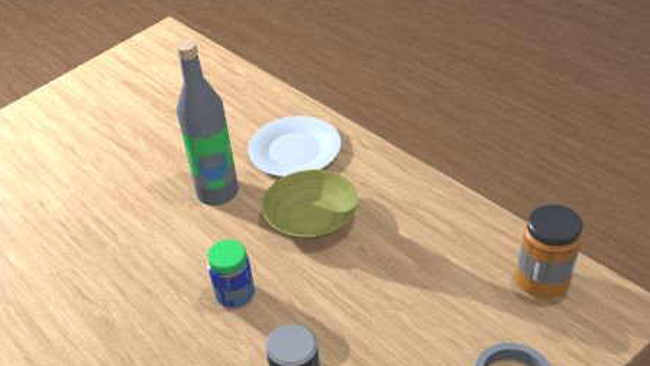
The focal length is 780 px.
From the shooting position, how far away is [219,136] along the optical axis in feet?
4.144

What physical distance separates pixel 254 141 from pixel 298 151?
3.41 inches

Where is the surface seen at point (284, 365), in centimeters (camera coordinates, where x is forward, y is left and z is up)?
(96.2, 4.9, -22.6)

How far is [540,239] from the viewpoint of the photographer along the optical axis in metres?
1.094

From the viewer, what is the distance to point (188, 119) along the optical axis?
48.29 inches

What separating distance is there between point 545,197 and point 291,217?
121.3 centimetres

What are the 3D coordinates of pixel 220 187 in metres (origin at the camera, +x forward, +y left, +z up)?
(1.327, 0.177, -0.006)

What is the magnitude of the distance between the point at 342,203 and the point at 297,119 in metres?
0.243

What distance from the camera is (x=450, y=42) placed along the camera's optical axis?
292.1cm

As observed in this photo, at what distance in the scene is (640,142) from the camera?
8.103 feet

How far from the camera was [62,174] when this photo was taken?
1.441 metres

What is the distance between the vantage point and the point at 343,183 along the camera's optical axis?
132.6 cm

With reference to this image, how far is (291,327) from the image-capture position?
1000 millimetres

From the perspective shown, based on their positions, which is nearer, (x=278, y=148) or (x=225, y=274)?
(x=225, y=274)

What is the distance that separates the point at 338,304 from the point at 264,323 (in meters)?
0.114
